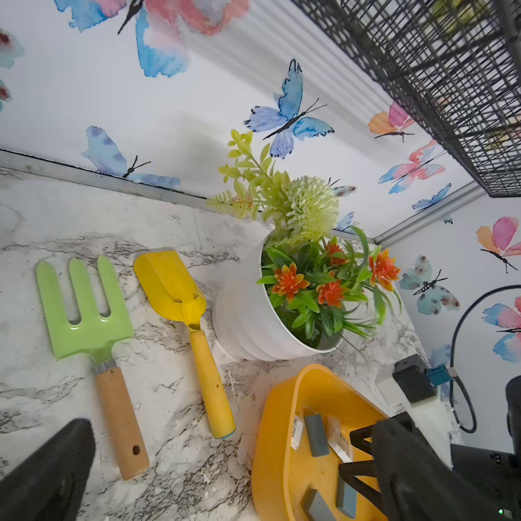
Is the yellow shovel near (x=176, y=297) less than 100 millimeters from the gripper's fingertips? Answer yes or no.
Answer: No.
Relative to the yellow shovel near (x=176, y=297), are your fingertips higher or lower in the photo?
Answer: Lower.
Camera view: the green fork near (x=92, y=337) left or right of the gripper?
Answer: Left.
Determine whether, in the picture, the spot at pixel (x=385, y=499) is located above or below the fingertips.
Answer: Below.
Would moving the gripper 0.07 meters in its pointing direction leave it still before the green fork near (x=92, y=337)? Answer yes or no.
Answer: Yes.
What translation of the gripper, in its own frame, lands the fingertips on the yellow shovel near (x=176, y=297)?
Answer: 58 millimeters to the left, 82 millimeters down, 202 millimeters forward.
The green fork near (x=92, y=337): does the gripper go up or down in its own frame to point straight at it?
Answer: Down.
